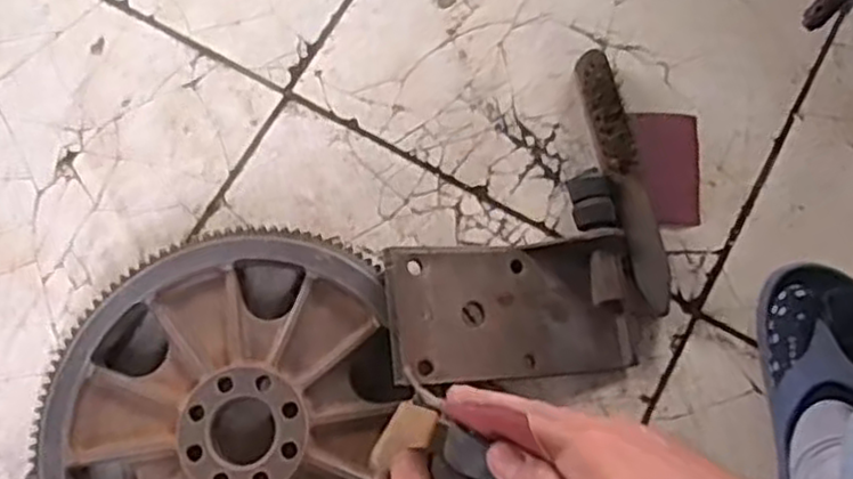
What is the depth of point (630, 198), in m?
0.690
